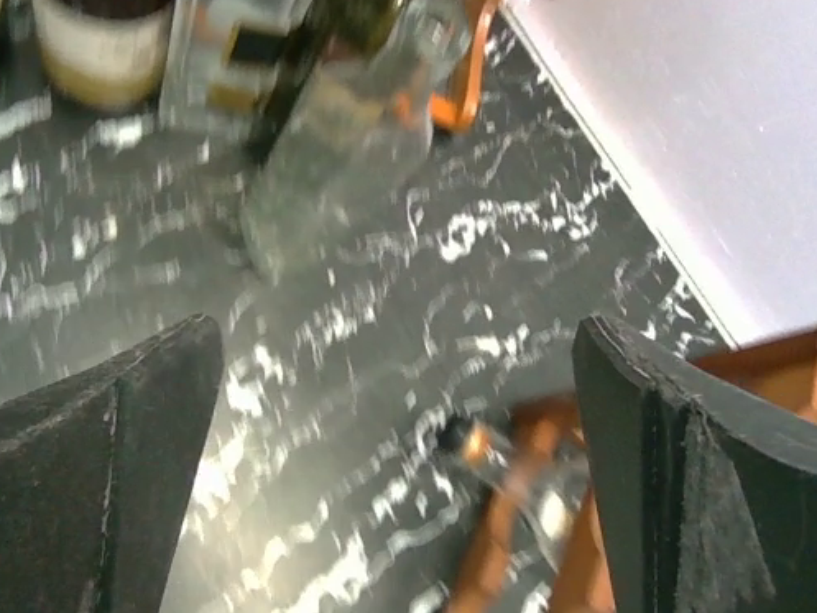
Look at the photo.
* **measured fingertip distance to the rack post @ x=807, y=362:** 24 cm.
